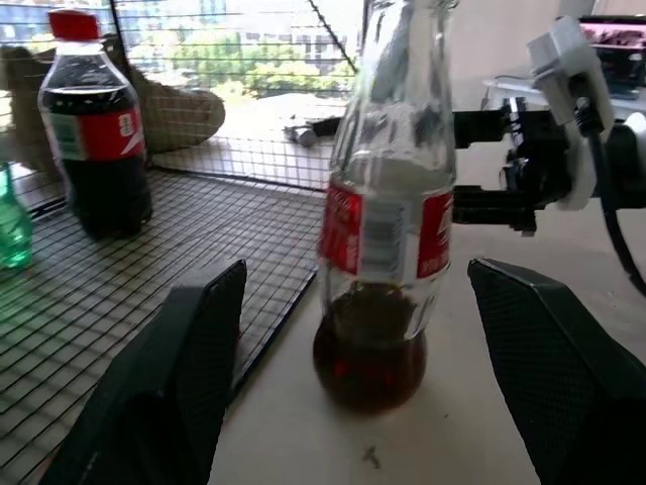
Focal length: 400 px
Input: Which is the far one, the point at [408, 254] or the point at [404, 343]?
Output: The point at [404, 343]
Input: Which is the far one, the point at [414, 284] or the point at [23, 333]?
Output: The point at [23, 333]
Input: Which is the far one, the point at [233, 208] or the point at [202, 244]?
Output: The point at [233, 208]
